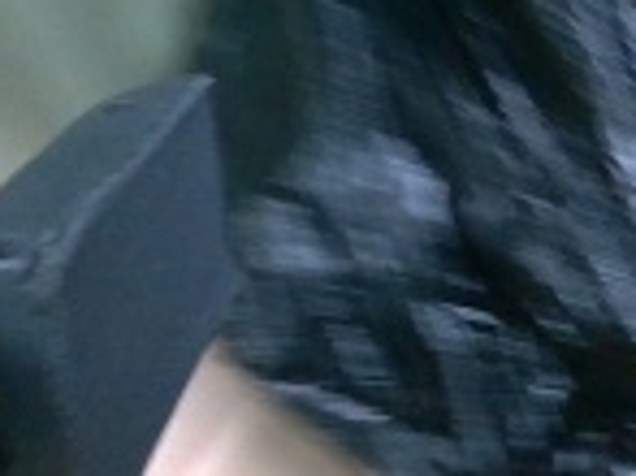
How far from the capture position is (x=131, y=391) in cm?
8.9

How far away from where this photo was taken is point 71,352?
77 millimetres

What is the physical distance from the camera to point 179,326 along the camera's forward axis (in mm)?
99

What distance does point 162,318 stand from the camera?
0.094 meters

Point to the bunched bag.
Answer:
(547,84)

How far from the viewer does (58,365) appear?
0.248 ft

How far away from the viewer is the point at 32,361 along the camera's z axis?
0.075 m

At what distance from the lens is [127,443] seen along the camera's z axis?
0.089 meters

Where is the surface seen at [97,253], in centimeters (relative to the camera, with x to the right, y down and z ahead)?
(-1.7, 0.1, 8.0)

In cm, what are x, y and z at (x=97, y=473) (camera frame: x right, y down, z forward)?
(-1.7, 1.9, 8.3)

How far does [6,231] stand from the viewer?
7.8 centimetres
